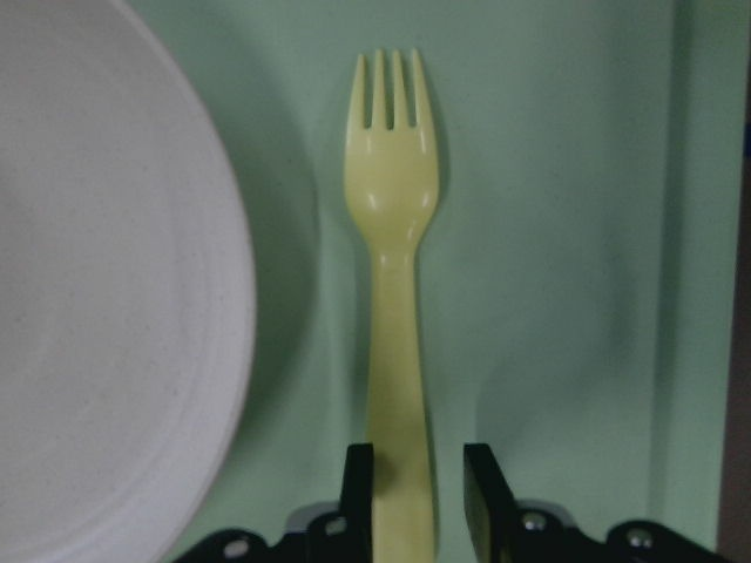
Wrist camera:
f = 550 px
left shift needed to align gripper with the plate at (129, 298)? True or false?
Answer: True
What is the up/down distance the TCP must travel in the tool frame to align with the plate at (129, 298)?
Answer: The plate at (129, 298) is 2.1 in up.
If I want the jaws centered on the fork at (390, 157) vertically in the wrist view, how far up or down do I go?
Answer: Move 3.6 in up.
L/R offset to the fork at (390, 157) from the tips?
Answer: Maybe 0.3 in to the left.
